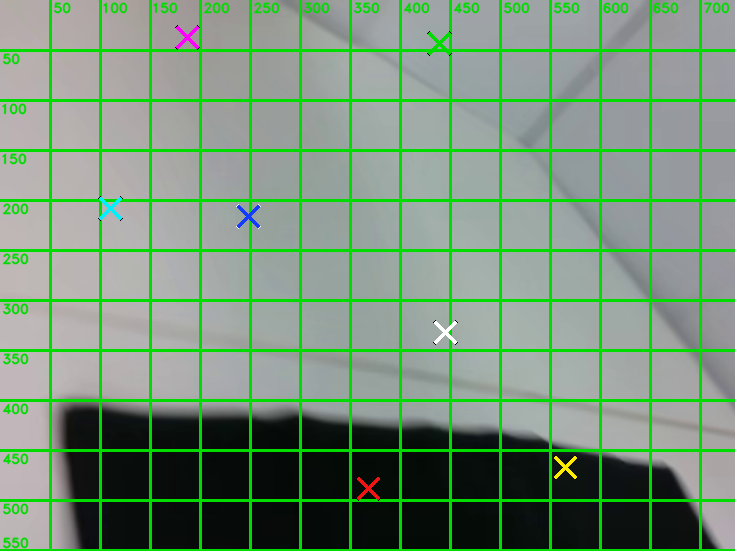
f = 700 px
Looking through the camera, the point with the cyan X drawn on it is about 37.8 centimetres away.
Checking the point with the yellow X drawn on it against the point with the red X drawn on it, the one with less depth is the point with the red X drawn on it.
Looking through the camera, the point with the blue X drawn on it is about 46.0 centimetres away.
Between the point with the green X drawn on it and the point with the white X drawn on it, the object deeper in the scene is the point with the green X drawn on it.
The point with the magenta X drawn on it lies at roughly 59.7 centimetres from the camera.
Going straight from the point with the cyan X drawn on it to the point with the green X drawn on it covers 70.9 centimetres.
